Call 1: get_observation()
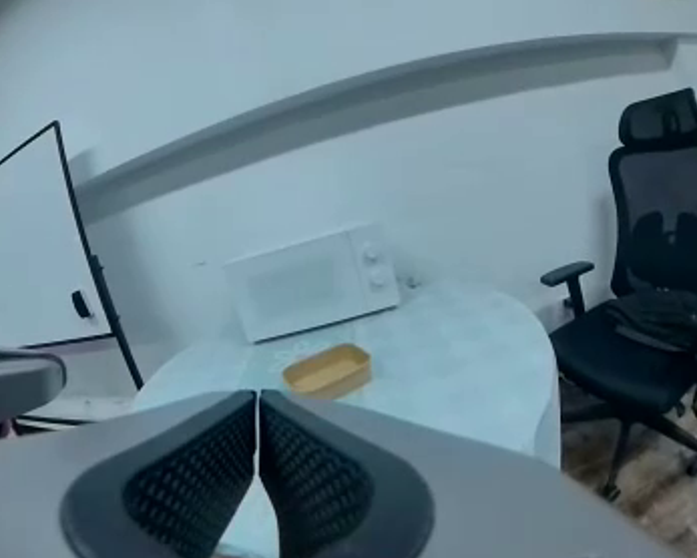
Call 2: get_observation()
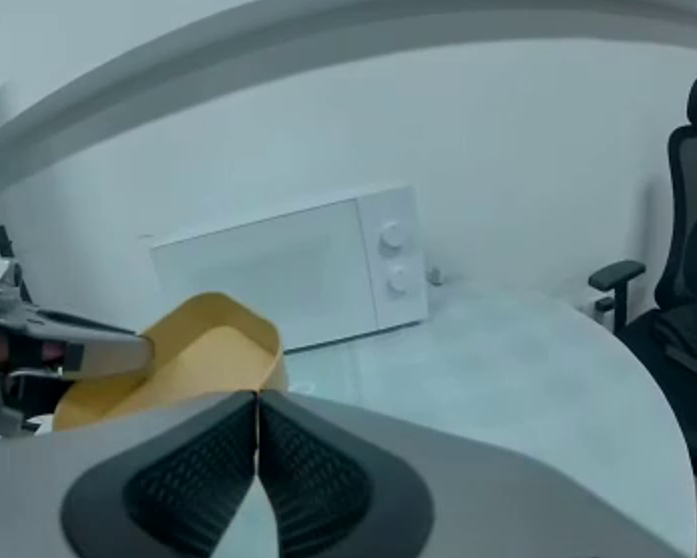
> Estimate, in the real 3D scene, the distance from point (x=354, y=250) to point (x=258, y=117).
0.513 meters
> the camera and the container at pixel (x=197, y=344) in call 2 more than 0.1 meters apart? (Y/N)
Y
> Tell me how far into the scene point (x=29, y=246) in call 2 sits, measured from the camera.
0.738 meters
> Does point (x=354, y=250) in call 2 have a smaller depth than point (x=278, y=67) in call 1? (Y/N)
Y
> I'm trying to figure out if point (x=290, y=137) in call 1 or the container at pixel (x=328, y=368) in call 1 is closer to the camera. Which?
the container at pixel (x=328, y=368) in call 1
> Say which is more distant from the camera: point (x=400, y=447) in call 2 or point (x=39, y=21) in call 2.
point (x=39, y=21) in call 2
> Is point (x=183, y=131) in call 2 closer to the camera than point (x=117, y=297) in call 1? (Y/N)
Y
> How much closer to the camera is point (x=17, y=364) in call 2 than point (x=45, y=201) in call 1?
0.670 meters
